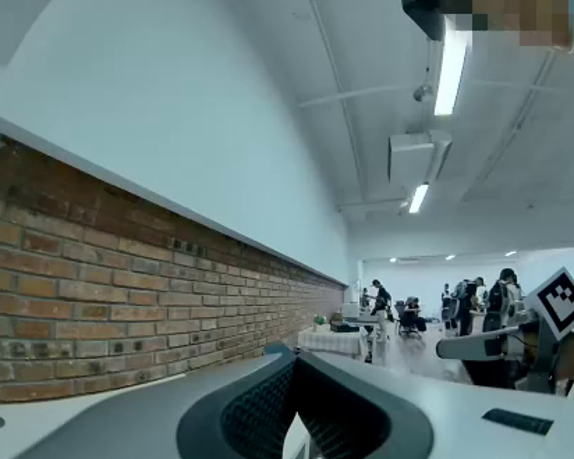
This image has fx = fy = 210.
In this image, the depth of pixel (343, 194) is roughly 4.40 m.
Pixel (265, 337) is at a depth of 1.44 m.
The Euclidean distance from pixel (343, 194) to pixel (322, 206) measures 1.65 m.
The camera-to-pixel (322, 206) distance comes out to 2.96 m.
